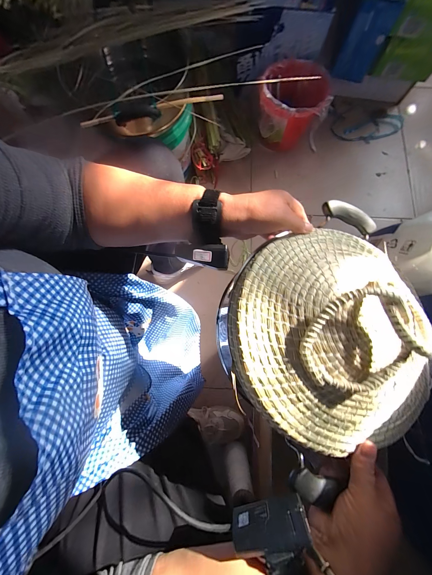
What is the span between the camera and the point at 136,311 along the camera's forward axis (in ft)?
1.50

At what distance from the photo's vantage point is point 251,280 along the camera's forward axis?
27.5 cm

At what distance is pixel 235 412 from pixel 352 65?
1.21m

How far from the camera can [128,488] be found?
30.3 cm

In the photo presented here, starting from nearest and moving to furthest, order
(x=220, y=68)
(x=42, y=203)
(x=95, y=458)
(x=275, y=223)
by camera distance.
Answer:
(x=42, y=203)
(x=275, y=223)
(x=95, y=458)
(x=220, y=68)

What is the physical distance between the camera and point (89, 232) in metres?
0.28

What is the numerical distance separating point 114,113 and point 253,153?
57.7cm

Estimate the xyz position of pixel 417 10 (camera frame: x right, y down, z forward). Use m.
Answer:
(0.588, -0.811, 0.674)

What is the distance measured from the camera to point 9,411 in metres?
0.16

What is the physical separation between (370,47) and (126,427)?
4.028ft

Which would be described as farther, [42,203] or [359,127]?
[359,127]

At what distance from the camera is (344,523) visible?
0.22 metres

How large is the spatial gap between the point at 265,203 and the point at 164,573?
1.269 feet

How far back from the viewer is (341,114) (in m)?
0.92

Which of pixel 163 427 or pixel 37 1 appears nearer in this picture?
pixel 163 427

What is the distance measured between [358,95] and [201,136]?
65.1 centimetres

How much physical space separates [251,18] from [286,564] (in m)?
1.02

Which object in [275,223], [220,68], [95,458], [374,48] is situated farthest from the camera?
[220,68]

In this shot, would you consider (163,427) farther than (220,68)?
No

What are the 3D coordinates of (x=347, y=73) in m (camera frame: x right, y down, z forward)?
(0.462, -0.756, 0.813)

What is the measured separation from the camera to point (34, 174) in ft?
0.70

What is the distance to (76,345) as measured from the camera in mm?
209

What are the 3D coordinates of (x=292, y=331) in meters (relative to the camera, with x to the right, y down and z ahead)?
(0.083, 0.048, 0.251)
